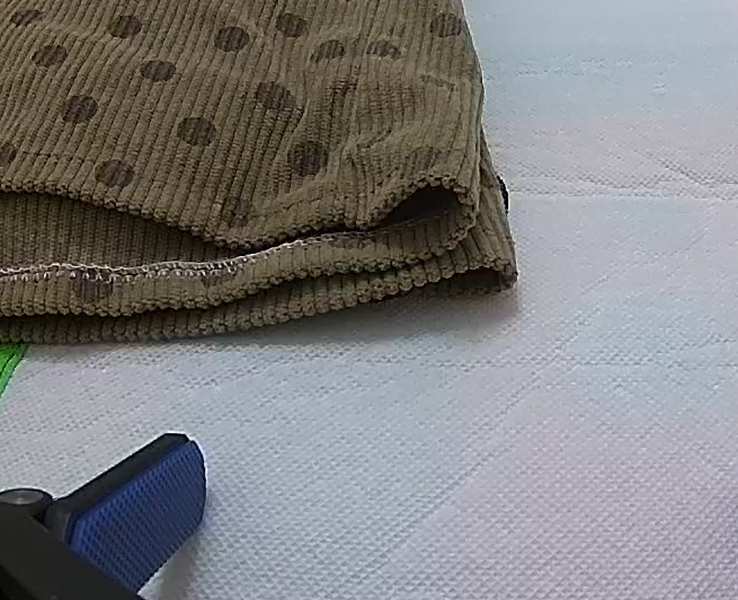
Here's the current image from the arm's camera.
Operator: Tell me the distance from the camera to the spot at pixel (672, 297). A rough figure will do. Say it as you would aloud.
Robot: nineteen centimetres
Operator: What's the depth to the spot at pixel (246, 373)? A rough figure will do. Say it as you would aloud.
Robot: eighteen centimetres
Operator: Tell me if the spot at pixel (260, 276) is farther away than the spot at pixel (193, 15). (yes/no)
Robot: no
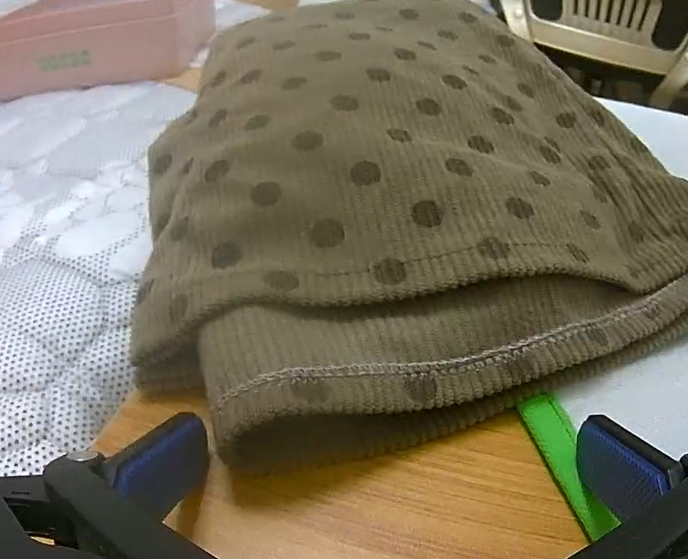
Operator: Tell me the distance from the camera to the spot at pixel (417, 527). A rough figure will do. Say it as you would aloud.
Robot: fourteen centimetres
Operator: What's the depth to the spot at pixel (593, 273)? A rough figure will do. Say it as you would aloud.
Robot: seventeen centimetres
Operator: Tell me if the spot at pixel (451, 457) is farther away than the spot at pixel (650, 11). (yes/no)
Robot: no
